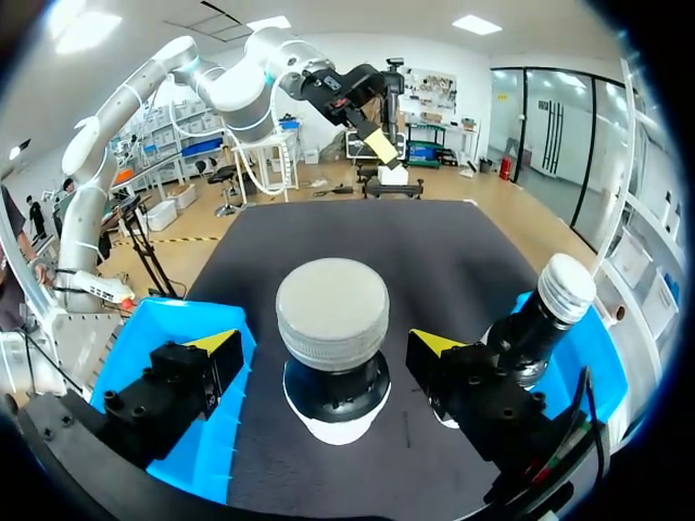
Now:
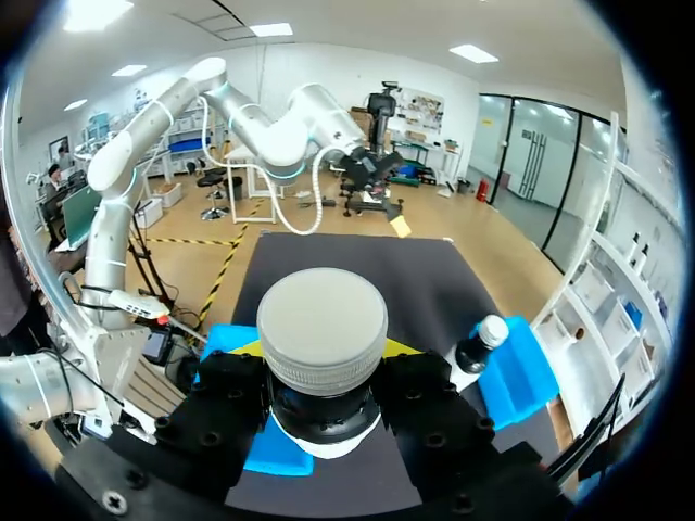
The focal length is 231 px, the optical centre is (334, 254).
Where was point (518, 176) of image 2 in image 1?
[540, 150]
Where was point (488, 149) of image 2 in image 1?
[506, 125]
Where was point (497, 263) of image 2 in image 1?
[528, 241]
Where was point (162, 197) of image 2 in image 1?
[175, 198]
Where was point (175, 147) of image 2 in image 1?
[188, 150]
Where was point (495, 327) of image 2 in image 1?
[570, 275]
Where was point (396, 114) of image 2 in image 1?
[408, 95]
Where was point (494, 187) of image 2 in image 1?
[516, 165]
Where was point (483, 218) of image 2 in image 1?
[508, 196]
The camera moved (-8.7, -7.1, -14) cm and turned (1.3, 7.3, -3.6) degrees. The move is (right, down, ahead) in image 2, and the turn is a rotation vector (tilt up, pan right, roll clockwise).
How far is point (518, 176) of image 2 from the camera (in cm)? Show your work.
Match in image 1: (540, 150)
Lens distortion: too large to triangulate
Estimated depth ≈ 293.7 cm
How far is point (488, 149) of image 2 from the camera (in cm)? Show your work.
Match in image 1: (506, 125)
Lens distortion: too large to triangulate
Estimated depth ≈ 356.9 cm
